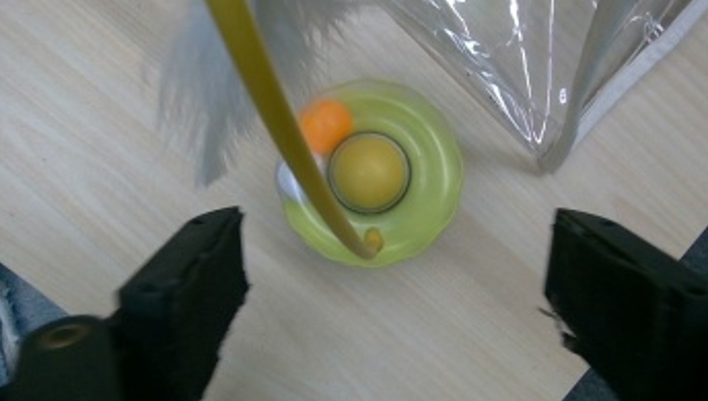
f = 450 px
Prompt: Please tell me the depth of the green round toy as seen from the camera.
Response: 7 inches

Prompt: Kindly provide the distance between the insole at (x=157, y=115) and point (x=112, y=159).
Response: The camera can't see the insole from here.

